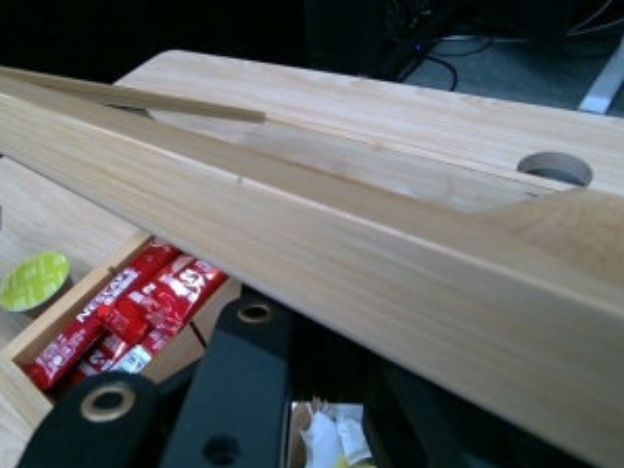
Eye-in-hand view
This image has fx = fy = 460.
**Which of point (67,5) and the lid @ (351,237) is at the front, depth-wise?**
lid @ (351,237)

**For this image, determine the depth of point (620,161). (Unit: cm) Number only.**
35.7

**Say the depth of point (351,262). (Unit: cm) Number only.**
6.1

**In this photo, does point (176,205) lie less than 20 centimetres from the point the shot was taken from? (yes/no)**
Yes

